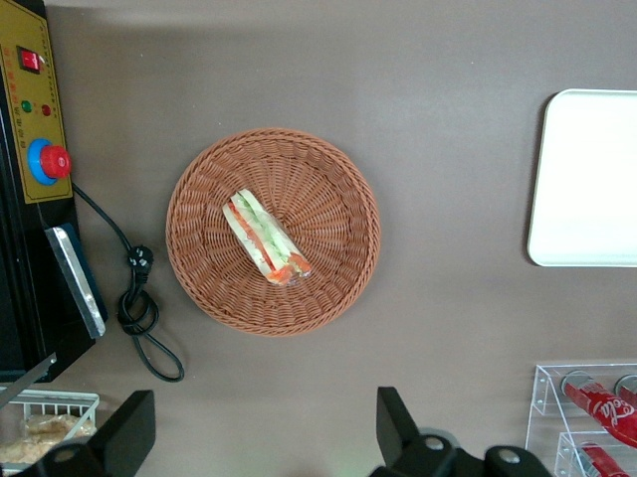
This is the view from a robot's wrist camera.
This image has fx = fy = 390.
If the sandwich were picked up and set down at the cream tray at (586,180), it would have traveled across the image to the right.
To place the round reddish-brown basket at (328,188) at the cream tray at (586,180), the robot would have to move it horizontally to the right in the image.
